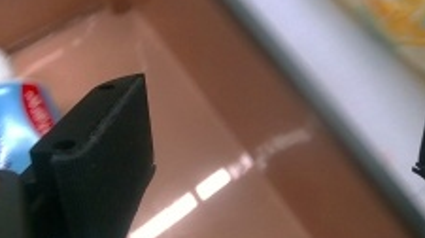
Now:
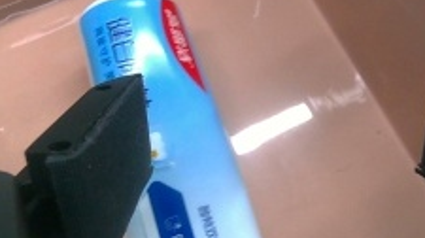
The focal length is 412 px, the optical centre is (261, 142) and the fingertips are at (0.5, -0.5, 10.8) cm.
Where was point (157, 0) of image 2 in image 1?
[18, 87]
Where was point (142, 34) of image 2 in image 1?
[5, 117]
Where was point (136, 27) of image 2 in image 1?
[0, 112]
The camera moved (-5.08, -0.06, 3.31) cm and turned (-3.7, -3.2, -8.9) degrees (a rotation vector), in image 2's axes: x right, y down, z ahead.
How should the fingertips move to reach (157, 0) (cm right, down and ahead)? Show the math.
Match in image 1: (18, 87)
Lens distortion: small
Corrected for the turn = (18, 87) rotated by (3.7, 3.2, 8.9) degrees = (58, 27)
Parallax in x = 58 - 157 = -99 px
Pixels from centre = 58 - 261 = -203 px
Depth = (focal length × move right - pixels from centre × move ahead) / parallax = (412 × (-5.08) - (-203) × 3.31) / (-99) = (-2092.96 - (-671.93)) / (-99) = -1421.03 / (-99) = 14.4 cm
Right of the camera = (x - centre x) × depth / focal length = (157 - 261) × 14.4 / 412 = -3.6 cm
Down from the camera = (y - centre y) × depth / focal length = (0 - 142) × 14.4 / 412 = -5.0 cm
Offset = (right, down, depth) - fingertips = (-3.6, -5.0, 14.4) - (0.5, -0.5, 10.8) = (-4.1, -4.5, 3.6) cm
Between the fingers? no
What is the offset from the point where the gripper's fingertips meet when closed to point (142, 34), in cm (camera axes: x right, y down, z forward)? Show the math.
Match in image 1: (5, 117)
Lens distortion: small
Corrected for the turn = (5, 117) rotated by (3.7, 3.2, 8.9) degrees = (42, 55)
Parallax in x = 42 - 142 = -100 px
Pixels from centre = 42 - 261 = -219 px
Depth = (focal length × move right - pixels from centre × move ahead) / parallax = (412 × (-5.08) - (-219) × 3.31) / (-100) = (-2092.96 - (-724.89)) / (-100) = -1368.07 / (-100) = 13.7 cm
Right of the camera = (x - centre x) × depth / focal length = (142 - 261) × 13.7 / 412 = -4.0 cm
Down from the camera = (y - centre y) × depth / focal length = (34 - 142) × 13.7 / 412 = -3.6 cm
Offset = (right, down, depth) - fingertips = (-4.0, -3.6, 13.7) - (0.5, -0.5, 10.8) = (-4.5, -3.1, 2.9) cm
Between the fingers? no
